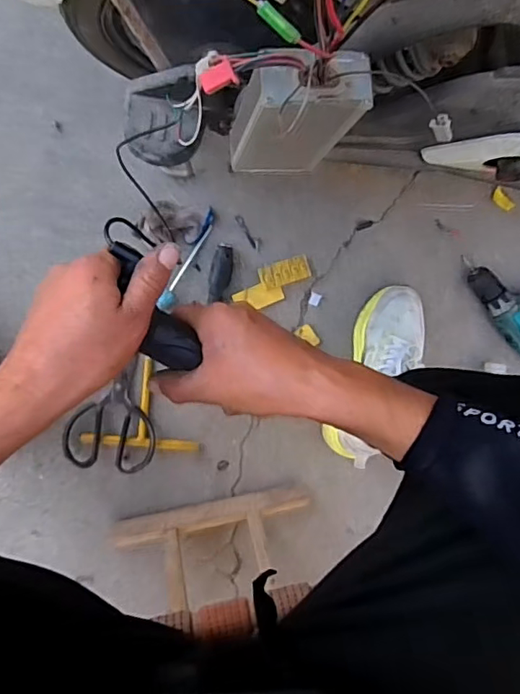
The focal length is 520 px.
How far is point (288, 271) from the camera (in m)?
0.82
